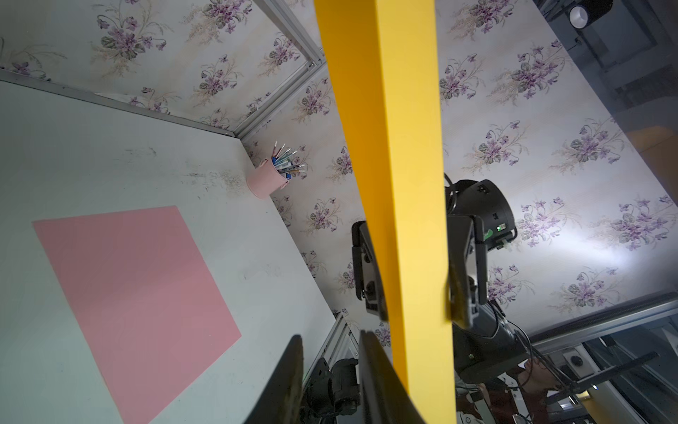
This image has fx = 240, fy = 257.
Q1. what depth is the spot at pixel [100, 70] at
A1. 47.6 cm

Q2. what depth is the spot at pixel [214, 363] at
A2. 42.5 cm

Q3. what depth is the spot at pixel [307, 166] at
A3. 87.5 cm

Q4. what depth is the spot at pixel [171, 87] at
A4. 60.5 cm

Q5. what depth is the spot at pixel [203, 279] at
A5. 48.7 cm

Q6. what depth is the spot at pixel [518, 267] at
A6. 69.7 cm

